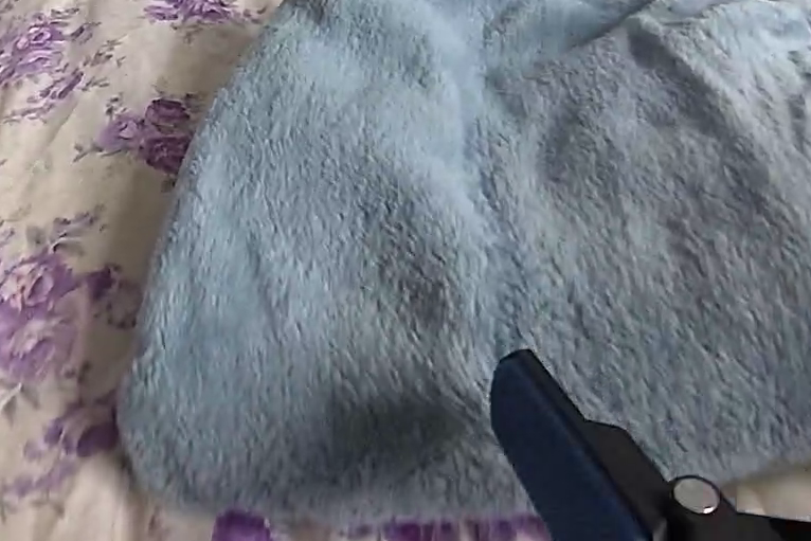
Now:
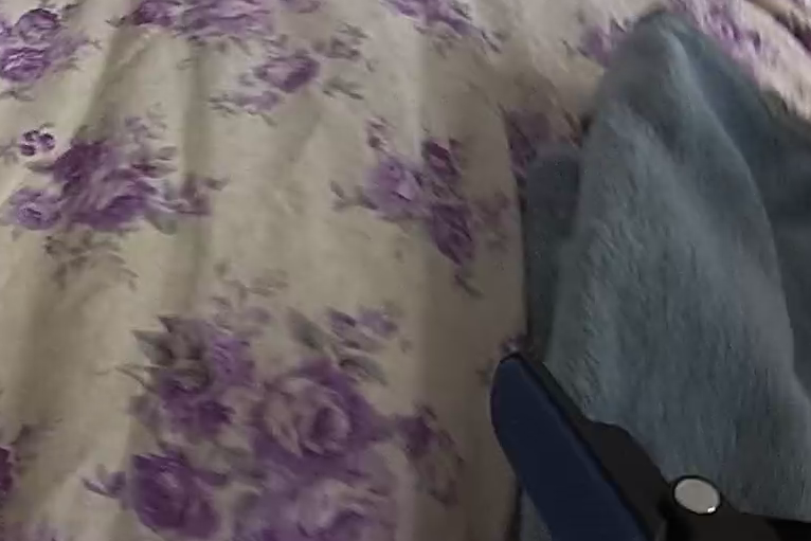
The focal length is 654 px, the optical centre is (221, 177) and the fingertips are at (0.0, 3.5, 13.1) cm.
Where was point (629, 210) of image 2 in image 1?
[259, 78]
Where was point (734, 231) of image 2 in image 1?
[389, 68]
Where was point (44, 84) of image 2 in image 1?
out of view
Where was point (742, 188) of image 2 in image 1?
[404, 33]
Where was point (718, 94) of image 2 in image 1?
out of view
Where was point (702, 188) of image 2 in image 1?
[353, 44]
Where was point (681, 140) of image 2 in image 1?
[329, 13]
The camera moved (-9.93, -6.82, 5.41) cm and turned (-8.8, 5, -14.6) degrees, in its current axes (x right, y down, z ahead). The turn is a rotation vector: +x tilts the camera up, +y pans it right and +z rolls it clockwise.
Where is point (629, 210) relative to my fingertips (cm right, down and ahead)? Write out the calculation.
In image 1: (259, 78)
Lens distortion: too large to triangulate
Estimated depth ≈ 14.3 cm
Right of the camera ≈ 10.4 cm
Down from the camera ≈ 0.8 cm
Offset = (right, down, depth) - fingertips = (10.4, 0.8, 14.3) - (0.0, 3.5, 13.1) = (10.4, -2.7, 1.2) cm
Between the fingers? no
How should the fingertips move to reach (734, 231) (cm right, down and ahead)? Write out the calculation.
In image 1: (389, 68)
Lens distortion: too large to triangulate
Estimated depth ≈ 13.6 cm
Right of the camera ≈ 13.9 cm
Down from the camera ≈ 1.5 cm
Offset = (right, down, depth) - fingertips = (13.9, 1.5, 13.6) - (0.0, 3.5, 13.1) = (13.9, -2.0, 0.5) cm
Between the fingers? no
